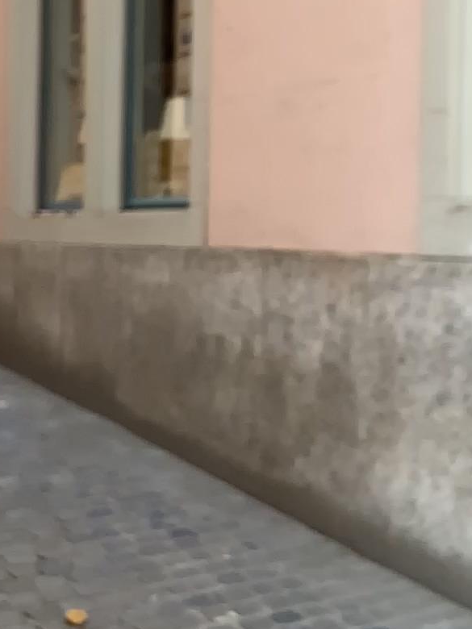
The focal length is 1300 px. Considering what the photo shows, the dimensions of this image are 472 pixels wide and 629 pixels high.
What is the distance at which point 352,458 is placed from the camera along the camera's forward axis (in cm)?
423

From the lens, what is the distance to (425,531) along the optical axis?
153 inches

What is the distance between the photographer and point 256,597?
3.73 m

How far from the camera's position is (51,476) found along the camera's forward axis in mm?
4818

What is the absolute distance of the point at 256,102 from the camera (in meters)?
4.82

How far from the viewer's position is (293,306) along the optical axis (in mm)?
4542

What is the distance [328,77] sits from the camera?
441 centimetres

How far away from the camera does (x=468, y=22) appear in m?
3.91
